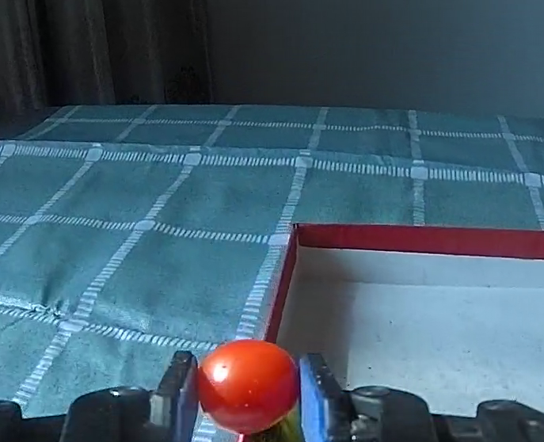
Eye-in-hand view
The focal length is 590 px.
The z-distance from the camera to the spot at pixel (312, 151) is 46.0 cm.
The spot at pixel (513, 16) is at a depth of 98.3 cm.
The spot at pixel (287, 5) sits 115.4 cm from the camera.
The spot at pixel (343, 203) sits 40.2 cm from the camera.
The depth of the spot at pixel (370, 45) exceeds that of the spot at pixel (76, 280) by 80.0 cm.
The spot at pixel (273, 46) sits 120.9 cm from the camera.
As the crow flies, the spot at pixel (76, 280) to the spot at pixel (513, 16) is 95.7 cm.
